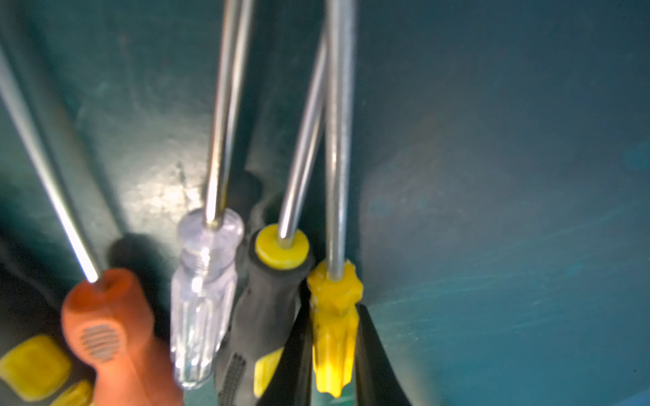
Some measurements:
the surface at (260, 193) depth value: 6 centimeters
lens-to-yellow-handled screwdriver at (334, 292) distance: 7 centimeters
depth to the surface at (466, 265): 8 centimeters
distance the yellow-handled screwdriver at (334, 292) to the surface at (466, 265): 5 centimeters
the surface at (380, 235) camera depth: 7 centimeters
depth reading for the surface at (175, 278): 6 centimeters
